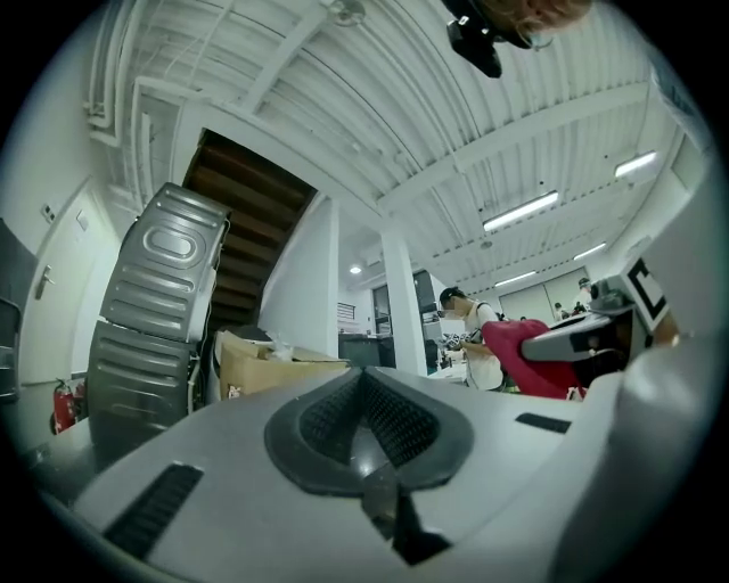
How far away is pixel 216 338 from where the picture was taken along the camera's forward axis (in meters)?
1.078

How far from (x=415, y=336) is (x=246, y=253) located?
2.061m

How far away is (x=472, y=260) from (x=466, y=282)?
4.316 ft

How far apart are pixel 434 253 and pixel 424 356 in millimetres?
2341

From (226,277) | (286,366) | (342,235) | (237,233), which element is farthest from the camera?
(342,235)

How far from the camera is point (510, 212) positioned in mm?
1780

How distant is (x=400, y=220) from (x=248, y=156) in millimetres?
2042

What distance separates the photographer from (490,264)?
3896 millimetres

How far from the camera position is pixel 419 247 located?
3.086 metres

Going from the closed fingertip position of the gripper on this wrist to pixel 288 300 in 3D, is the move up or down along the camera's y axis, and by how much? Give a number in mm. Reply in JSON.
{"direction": "down", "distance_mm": 98}

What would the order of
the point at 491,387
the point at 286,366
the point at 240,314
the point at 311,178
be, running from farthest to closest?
the point at 240,314 → the point at 311,178 → the point at 491,387 → the point at 286,366

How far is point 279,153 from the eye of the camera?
1.153m

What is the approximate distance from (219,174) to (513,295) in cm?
722.3

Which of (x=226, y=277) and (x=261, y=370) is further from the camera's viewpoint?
(x=226, y=277)

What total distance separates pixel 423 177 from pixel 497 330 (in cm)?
199.2

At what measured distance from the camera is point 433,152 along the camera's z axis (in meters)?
1.460

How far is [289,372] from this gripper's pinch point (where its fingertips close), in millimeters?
713

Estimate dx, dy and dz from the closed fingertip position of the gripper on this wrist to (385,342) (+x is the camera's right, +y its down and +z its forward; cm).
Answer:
(27.2, 60.2, 182.1)

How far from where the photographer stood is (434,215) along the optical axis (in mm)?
2366

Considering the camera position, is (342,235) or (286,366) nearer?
(286,366)

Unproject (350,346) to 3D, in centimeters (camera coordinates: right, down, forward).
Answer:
(-9.7, 52.5, 143.0)

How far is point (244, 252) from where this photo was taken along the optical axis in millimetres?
1725

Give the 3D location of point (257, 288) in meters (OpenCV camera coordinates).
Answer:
(-1.416, 0.036, 2.146)

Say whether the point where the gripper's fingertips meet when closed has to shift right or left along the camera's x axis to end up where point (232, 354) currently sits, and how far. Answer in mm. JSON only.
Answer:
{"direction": "left", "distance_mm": 577}

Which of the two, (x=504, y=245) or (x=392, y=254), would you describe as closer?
(x=392, y=254)

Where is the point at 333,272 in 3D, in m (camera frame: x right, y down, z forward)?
(-0.232, -0.109, 1.387)

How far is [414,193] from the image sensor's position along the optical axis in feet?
5.726
